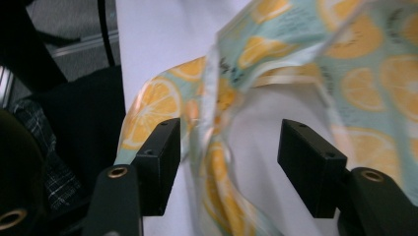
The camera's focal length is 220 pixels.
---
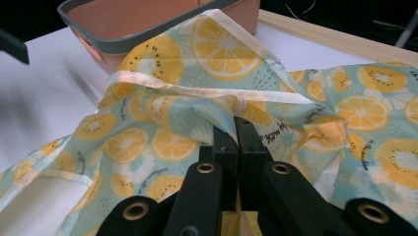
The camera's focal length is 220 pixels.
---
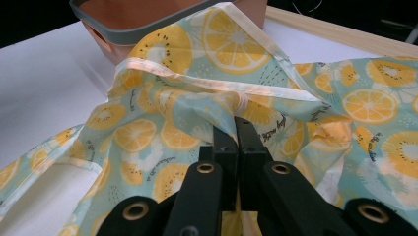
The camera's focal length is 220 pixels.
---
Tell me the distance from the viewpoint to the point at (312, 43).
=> 13.1 inches.
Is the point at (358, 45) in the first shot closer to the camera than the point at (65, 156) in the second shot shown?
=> Yes.
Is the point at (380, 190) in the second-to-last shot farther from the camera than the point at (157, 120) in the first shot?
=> Yes.
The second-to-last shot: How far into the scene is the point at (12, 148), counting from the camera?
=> 10.0 inches.
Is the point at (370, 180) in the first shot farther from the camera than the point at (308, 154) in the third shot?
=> No.
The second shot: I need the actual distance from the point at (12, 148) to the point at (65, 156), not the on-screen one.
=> 4.1 inches.
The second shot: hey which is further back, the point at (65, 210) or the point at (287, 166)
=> The point at (65, 210).
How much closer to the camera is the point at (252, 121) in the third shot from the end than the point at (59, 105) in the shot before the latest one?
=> 6.4 inches.
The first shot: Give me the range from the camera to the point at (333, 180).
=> 2.7 inches.
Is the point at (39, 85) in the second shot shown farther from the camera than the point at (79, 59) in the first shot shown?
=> No.
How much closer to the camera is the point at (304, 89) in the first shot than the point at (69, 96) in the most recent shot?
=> 6.5 inches.
